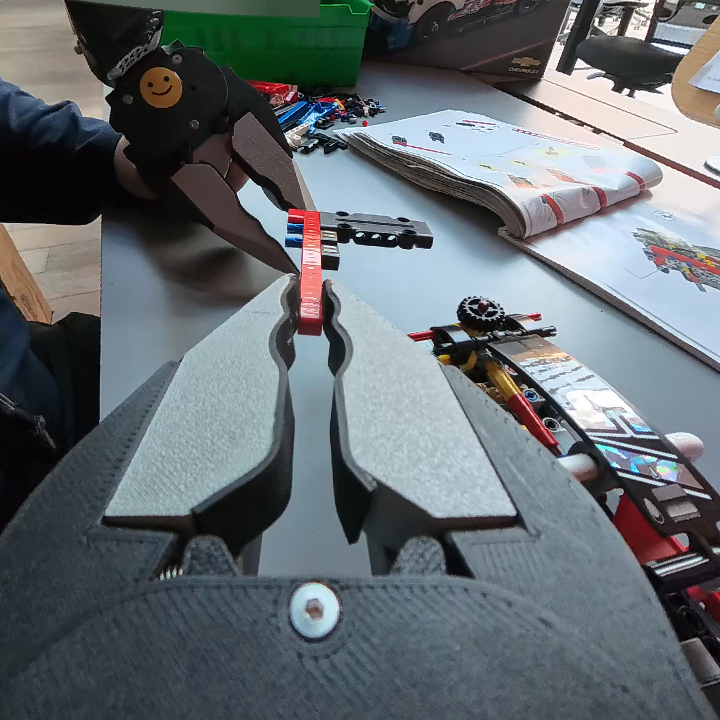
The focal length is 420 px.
camera proximity the red beam at [310, 258] vs the green bin at [299, 49]: red beam
camera proximity the partly built model car at [594, 434] vs the grey table at [487, 273]: partly built model car
camera proximity the point at [703, 190] vs the black holed panel at [385, 233]: black holed panel at [385, 233]
camera proximity the open instruction booklet at [513, 171] vs the point at [407, 410]: point at [407, 410]
camera proximity the point at [230, 434] vs the point at [462, 307]: point at [230, 434]
camera proximity the point at [702, 72] vs the point at [460, 244]: point at [460, 244]
